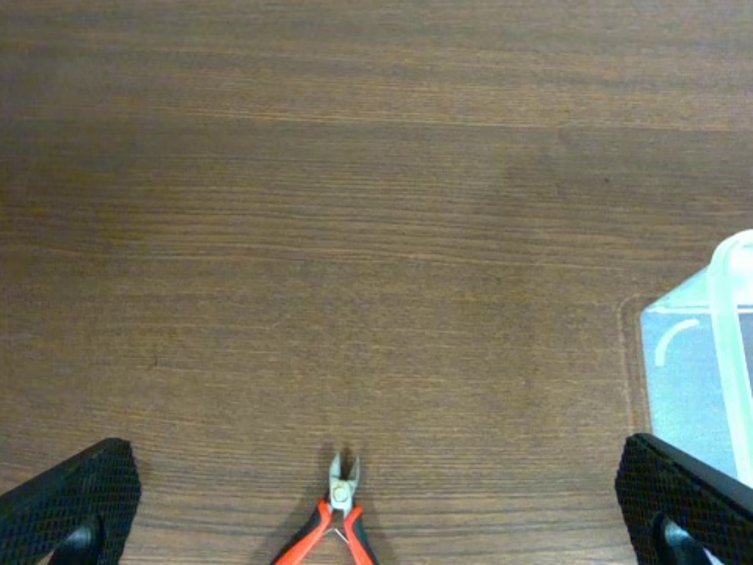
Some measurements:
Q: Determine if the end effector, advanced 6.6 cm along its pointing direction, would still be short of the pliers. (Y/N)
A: Y.
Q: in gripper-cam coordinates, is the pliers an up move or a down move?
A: down
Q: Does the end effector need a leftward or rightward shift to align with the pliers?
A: left
